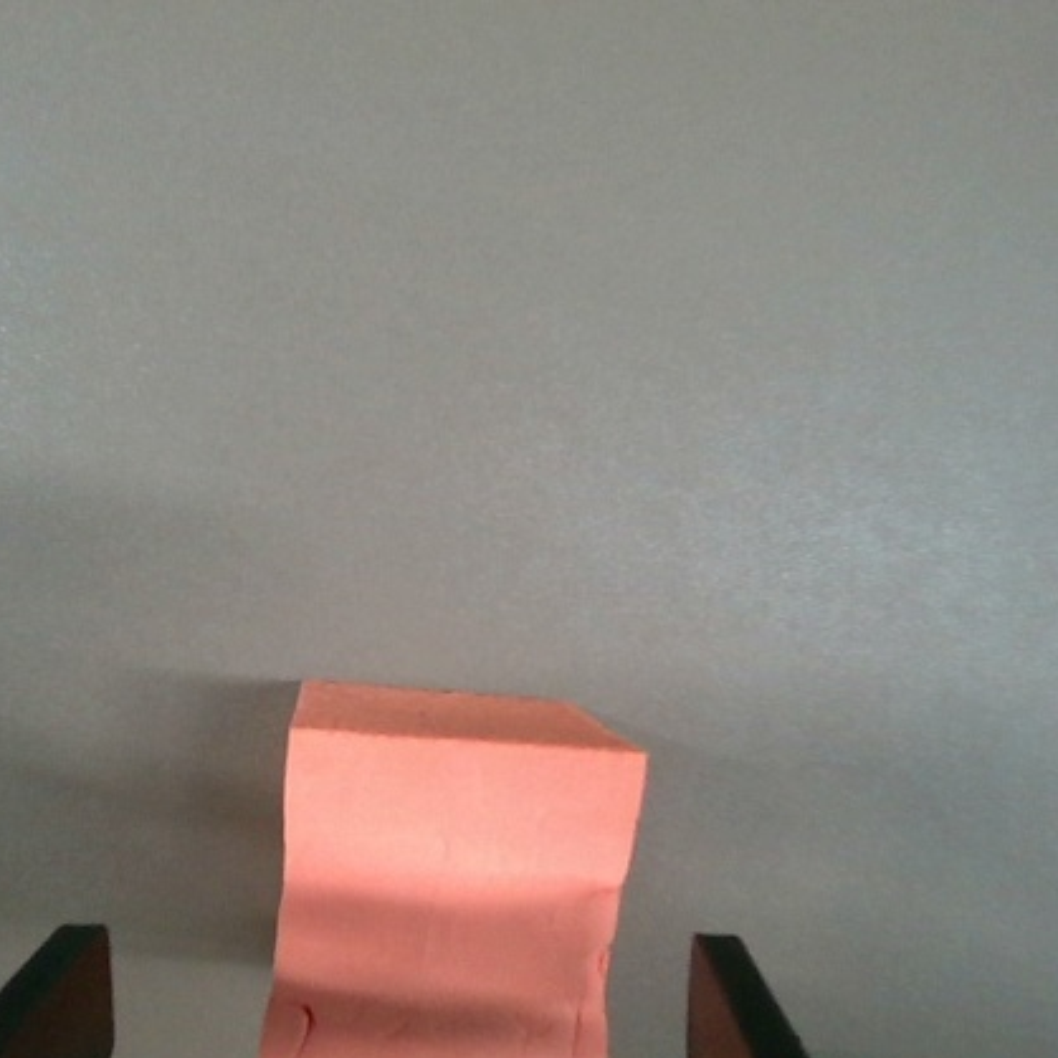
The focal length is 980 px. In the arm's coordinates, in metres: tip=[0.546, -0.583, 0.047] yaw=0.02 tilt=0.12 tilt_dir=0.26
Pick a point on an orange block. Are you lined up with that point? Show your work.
Orange block: pixel (454, 894)
Spot straight below the gripper: (402, 989)
Error right in the image ≈ 0.008 m
Error up in the image ≈ 0.017 m
Image right, in the arm's axes = (cos(yaw), sin(yaw)) = (cos(0.02), sin(0.02)) = (1.000, 0.020)
Image up, in the arm's axes = (-sin(yaw), cos(yaw)) = (-0.020, 1.000)
Move = error right · image right + error up · image up = 0.008 · (1.000, 0.020) + 0.017 · (-0.020, 1.000) = (0.008, 0.017) m
Goal = tip + move = (0.546, -0.583) + (0.008, 0.017) = (0.554, -0.566) m
Distance to move = √(0.008² + 0.017²) = 0.019 m
Lined up (within 0.02 m)? 0.019 < 0.02, so yes
